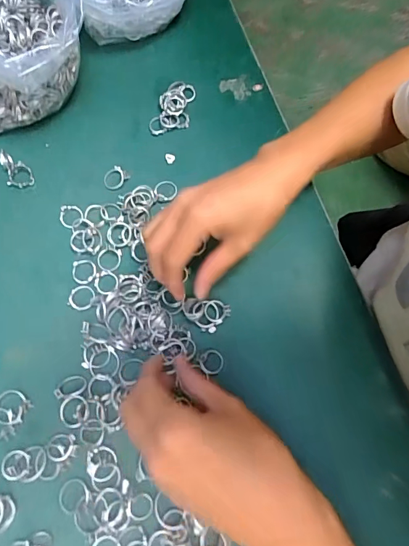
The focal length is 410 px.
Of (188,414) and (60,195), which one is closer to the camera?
(188,414)

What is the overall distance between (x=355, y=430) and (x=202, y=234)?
0.621 feet

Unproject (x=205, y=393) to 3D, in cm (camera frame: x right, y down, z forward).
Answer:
(-0.1, 7.1, 27.1)

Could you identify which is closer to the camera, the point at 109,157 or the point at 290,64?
the point at 109,157

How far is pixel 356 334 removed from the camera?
0.348 meters

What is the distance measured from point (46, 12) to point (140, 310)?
0.305 metres

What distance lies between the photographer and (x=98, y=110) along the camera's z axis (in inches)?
15.65

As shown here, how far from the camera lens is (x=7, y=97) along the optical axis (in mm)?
353

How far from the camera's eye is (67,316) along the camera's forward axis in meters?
0.344

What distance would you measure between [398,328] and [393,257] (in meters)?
0.126

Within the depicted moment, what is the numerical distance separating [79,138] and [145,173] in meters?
0.081

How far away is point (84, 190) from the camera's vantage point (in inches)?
14.69

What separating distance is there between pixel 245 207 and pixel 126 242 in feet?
0.409

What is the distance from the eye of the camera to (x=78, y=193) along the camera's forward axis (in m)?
0.372

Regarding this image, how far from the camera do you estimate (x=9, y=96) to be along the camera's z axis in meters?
0.353

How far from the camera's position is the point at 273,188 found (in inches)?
11.43

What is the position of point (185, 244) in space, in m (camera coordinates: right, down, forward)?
(-0.014, -0.022, 0.285)

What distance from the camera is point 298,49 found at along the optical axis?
1.341 m

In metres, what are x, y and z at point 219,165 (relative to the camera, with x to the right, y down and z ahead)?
(0.014, -0.108, 0.386)

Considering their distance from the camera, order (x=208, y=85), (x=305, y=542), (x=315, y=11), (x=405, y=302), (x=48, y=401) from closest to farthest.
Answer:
(x=305, y=542) < (x=405, y=302) < (x=48, y=401) < (x=208, y=85) < (x=315, y=11)

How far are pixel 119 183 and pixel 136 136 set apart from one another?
57mm

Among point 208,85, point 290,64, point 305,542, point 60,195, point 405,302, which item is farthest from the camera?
point 290,64

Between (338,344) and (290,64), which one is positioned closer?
(338,344)
